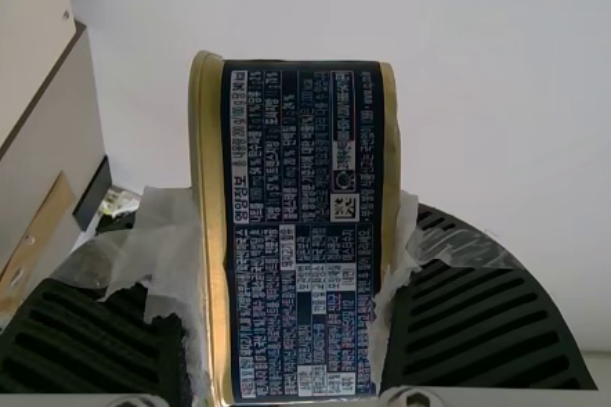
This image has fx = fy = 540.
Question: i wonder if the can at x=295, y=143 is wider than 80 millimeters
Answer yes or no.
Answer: no

